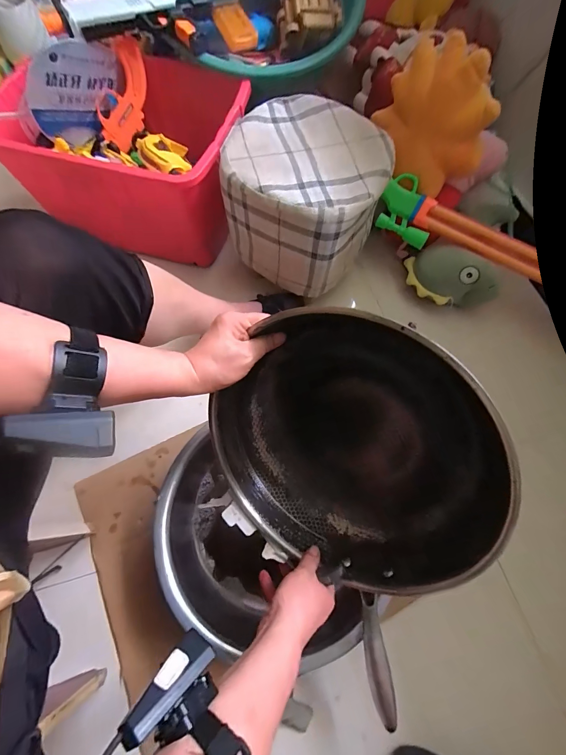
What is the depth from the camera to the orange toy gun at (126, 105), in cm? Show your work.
Edges: (129, 35), (120, 152)
Actual size across the line of sight ~ 24.9 cm
Size in the image = sqrt((129 - 120)**2 + (152 - 35)**2) = 117 px
Focal length ~ 320 px
Distance = focal length * actual size / size in the image = 320 * 24.9 / 117 = 68.1 cm
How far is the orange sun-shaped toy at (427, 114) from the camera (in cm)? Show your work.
Edges: (476, 45), (394, 175)
Actual size across the line of sight ~ 29.8 cm
Size in the image = sqrt((476 - 394)**2 + (175 - 45)**2) = 154 px
Distance = focal length * actual size / size in the image = 320 * 29.8 / 154 = 61.9 cm
